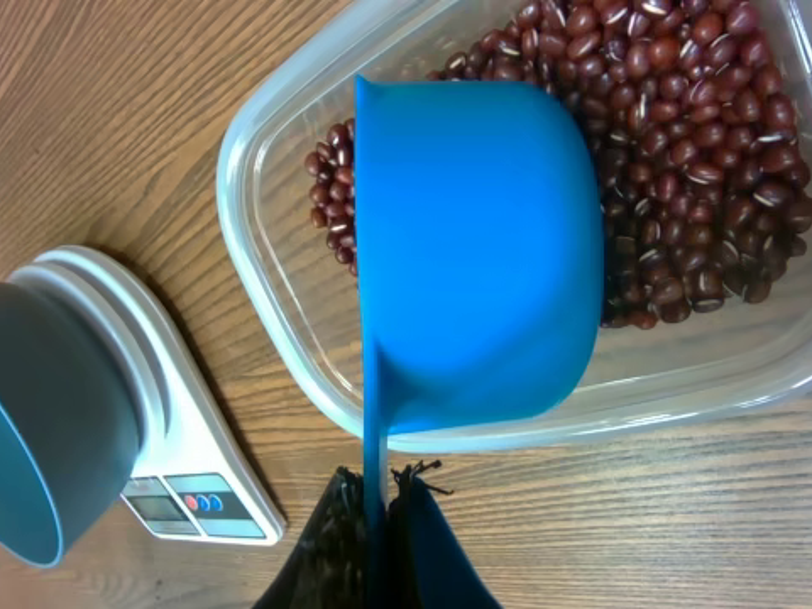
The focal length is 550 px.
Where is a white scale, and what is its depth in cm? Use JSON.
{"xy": [197, 498], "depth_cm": 35.9}
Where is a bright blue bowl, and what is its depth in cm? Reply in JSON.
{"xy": [0, 379], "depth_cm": 24.3}
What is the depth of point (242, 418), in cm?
33.1
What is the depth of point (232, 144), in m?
0.156
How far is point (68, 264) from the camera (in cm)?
31.7
